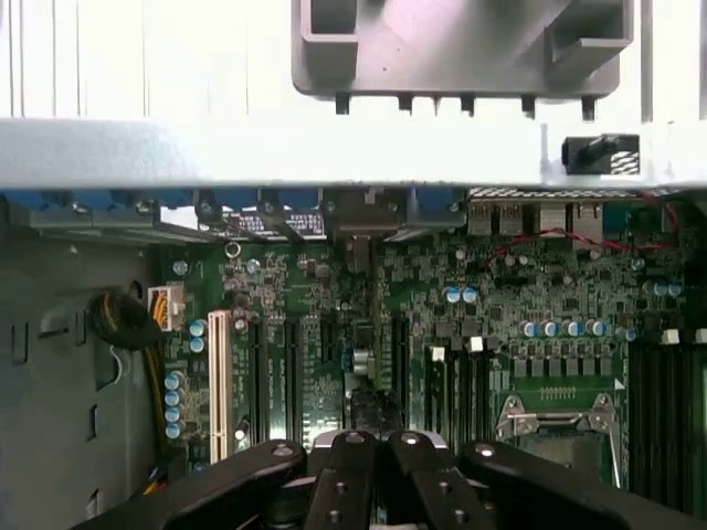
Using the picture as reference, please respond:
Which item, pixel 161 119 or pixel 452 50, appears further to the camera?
pixel 452 50

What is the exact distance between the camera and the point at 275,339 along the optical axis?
9.84 inches

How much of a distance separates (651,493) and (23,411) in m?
0.32

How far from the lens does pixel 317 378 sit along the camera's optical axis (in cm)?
25.1

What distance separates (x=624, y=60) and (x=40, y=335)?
1.165 ft

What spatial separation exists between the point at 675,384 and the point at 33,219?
1.077 ft

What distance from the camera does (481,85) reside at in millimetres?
271

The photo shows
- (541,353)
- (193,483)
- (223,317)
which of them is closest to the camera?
(193,483)

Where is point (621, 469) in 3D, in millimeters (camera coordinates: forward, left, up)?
(258, -161, -120)

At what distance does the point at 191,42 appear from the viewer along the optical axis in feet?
0.87

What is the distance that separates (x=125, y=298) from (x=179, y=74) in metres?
0.15

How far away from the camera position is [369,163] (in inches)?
4.03

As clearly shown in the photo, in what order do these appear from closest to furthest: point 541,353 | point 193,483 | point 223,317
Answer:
point 193,483 < point 223,317 < point 541,353

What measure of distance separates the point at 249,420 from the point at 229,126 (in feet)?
0.63

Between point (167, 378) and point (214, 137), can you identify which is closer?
point (214, 137)

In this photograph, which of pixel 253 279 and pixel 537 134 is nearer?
pixel 537 134

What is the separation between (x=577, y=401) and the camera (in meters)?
0.26

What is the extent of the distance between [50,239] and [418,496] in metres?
0.16

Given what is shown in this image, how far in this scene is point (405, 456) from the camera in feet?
0.33

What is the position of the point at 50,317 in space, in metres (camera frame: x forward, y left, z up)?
(0.162, 0.114, -0.018)

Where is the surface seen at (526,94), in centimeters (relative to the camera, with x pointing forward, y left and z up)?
(27.4, -11.0, 11.2)

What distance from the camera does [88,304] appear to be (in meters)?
0.19

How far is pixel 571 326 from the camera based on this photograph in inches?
9.84
